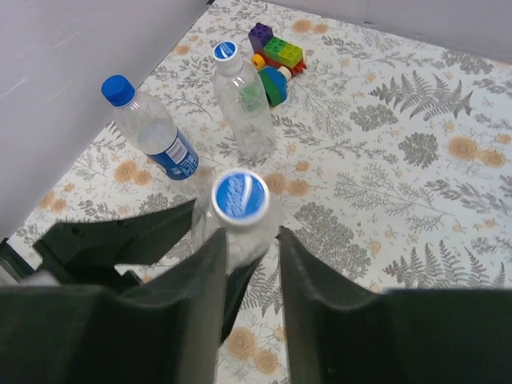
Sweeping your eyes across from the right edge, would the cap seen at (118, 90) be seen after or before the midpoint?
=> After.
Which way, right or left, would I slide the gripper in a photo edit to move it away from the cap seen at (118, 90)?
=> Right.
